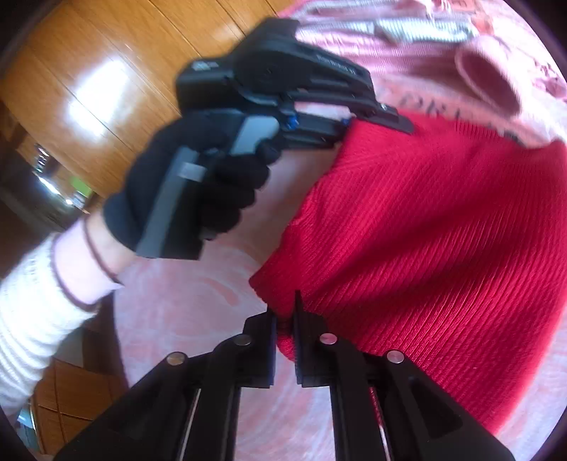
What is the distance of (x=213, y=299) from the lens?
0.219 metres

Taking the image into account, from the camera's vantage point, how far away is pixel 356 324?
0.379 feet

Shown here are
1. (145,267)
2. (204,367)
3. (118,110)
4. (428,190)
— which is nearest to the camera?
(204,367)

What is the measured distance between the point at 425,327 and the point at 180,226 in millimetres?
151

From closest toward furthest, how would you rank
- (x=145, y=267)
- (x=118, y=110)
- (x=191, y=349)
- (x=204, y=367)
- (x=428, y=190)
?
(x=204, y=367), (x=428, y=190), (x=191, y=349), (x=145, y=267), (x=118, y=110)

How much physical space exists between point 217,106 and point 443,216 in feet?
0.543

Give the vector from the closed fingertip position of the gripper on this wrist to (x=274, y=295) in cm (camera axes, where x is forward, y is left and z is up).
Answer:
(-1.3, 0.6, 0.7)

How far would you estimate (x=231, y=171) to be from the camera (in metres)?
0.121

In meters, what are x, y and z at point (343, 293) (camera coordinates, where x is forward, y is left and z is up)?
(0.126, -0.036, -0.031)

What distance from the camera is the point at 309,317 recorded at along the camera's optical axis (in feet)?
0.311

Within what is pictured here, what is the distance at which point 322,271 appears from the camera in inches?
5.31

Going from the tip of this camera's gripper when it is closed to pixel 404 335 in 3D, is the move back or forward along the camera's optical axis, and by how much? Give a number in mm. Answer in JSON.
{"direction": "back", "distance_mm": 30}

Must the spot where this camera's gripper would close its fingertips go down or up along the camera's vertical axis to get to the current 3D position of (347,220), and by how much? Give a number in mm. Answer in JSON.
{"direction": "up", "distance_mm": 50}

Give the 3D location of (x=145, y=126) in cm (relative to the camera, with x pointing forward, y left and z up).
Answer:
(107.2, 91.4, 76.4)

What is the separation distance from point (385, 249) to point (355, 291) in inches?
1.30

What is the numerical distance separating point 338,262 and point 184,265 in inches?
8.55

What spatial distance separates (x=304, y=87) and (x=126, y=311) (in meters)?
0.425

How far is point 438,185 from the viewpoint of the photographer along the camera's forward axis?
0.127 m

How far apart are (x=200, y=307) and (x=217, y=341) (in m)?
0.048

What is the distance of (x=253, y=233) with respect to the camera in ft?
0.768

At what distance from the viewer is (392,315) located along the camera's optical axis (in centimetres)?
10.7

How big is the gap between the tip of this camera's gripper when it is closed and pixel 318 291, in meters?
0.022

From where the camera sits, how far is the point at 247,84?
0.333 feet

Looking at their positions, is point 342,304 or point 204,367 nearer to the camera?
point 204,367

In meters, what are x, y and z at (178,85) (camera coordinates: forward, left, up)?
(0.092, 0.062, 0.092)
